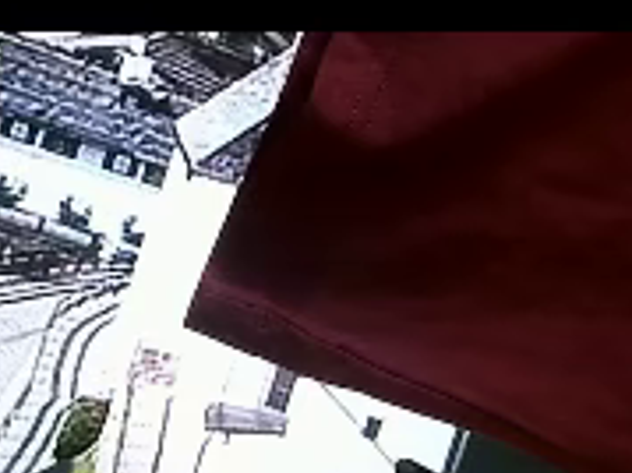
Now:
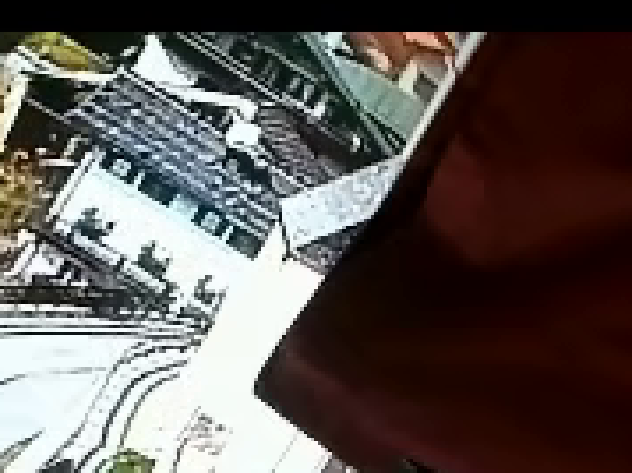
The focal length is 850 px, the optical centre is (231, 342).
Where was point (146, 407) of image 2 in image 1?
[90, 354]
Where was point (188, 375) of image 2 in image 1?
[124, 316]
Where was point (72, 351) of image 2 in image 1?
[5, 317]
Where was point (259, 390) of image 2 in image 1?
[193, 311]
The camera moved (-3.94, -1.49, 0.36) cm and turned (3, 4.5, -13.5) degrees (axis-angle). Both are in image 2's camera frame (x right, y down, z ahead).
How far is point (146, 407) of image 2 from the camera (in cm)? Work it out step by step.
Same point in image 1: (90, 354)
Lens distortion: small
Corrected for the turn = (90, 354) rotated by (-3, -4.5, 13.5) degrees = (17, 357)
Shift in x = 17 - 146 = -129 px
Pixels from centre = 17 - 231 = -214 px
Depth = (focal length · move right - pixels from centre · move ahead) / shift = (850 · (-3.94) - (-214) · 0.36) / (-129) = (-3349 - (-77.04)) / (-129) = -3271.96 / (-129) = 25.4 cm
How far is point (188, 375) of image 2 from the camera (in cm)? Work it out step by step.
Same point in image 1: (124, 316)
Lens distortion: small
Corrected for the turn = (124, 316) rotated by (-3, -4.5, 13.5) degrees = (60, 328)
Shift in x = 60 - 188 = -128 px
Pixels from centre = 60 - 231 = -171 px
Depth = (focal length · move right - pixels from centre · move ahead) / shift = (850 · (-3.94) - (-171) · 0.36) / (-128) = (-3349 - (-61.56)) / (-128) = -3287.44 / (-128) = 25.7 cm
